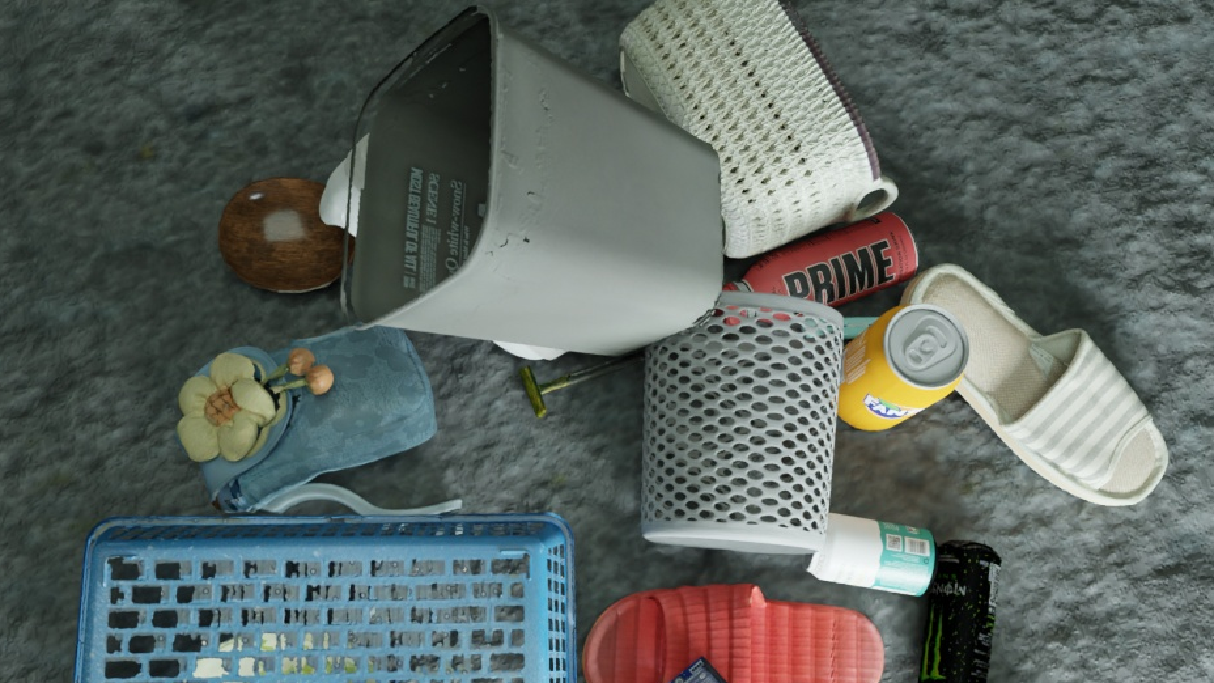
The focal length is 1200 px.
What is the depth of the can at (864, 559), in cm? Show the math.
Opposite edges: (814, 552), (933, 572)
Real size across the line of sight: about 9.9 cm
Size in pixels = sqrt((933 - 814)^2 + (572 - 552)^2) = 121 px
Distance from the camera = focal length * real size / size in pixels = 1200 * 9.9 / 121 = 98.2 cm
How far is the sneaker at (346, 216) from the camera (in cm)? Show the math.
Opposite edges: (356, 142), (556, 358)
Real size across the line of sight: about 24.3 cm
Size in pixels = sqrt((556 - 356)^2 + (358 - 142)^2) = 294 px
Distance from the camera = focal length * real size / size in pixels = 1200 * 24.3 / 294 = 99.2 cm
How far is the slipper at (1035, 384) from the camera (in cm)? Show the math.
Opposite edges: (934, 266), (1145, 498)
Real size across the line of sight: about 26.7 cm
Size in pixels = sqrt((1145 - 934)^2 + (498 - 266)^2) = 314 px
Distance from the camera = focal length * real size / size in pixels = 1200 * 26.7 / 314 = 102.0 cm
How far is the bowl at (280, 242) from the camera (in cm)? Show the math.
Opposite edges: (217, 235), (344, 236)
Real size across the line of sight: about 10.7 cm
Size in pixels = sqrt((344 - 217)^2 + (236 - 235)^2) = 127 px
Distance from the camera = focal length * real size / size in pixels = 1200 * 10.7 / 127 = 101.1 cm
